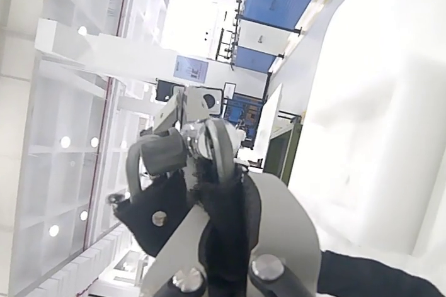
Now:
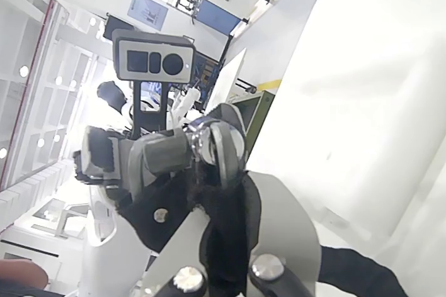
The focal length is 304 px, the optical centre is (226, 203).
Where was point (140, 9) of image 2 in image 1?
[184, 68]
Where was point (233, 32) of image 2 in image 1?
[271, 69]
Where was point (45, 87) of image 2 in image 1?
[113, 152]
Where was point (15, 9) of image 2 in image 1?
[81, 91]
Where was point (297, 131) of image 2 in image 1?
[322, 158]
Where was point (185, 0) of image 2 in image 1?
[223, 51]
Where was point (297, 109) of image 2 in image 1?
[320, 138]
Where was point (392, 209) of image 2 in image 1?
[405, 226]
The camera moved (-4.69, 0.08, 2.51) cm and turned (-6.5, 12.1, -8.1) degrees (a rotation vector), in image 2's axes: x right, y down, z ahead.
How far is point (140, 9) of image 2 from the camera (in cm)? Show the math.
Same point in image 1: (184, 68)
Lens distortion: too large to triangulate
Depth ≈ 479.8 cm
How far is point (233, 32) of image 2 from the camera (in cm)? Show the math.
Same point in image 1: (271, 69)
Lens distortion: small
With the camera's turn undone = (271, 69) rotated by (6.5, -12.1, 8.1) degrees = (229, 32)
Disparity in x = 229 - 233 = -4 px, too small to triangulate
Depth ≈ 535.0 cm
